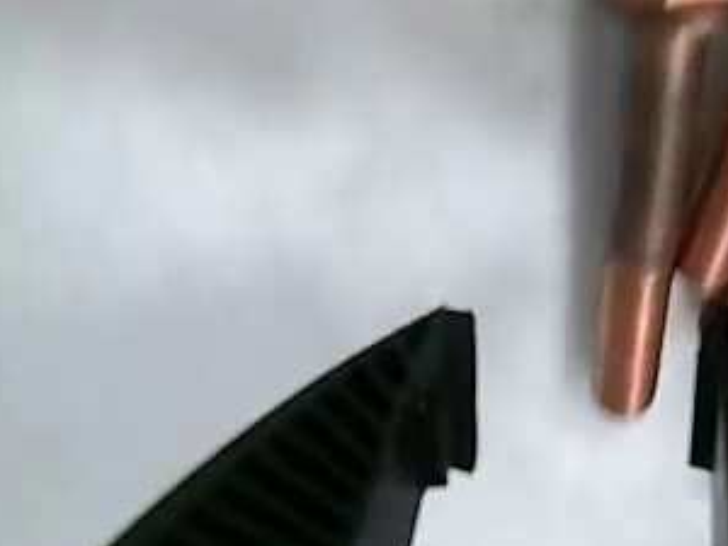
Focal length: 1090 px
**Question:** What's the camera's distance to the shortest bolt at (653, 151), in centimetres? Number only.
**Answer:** 13.3

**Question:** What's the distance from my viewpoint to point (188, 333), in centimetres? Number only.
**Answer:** 17.4

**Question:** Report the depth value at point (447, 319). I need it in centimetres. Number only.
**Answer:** 13.0

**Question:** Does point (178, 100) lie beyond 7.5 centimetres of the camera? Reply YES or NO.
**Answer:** YES

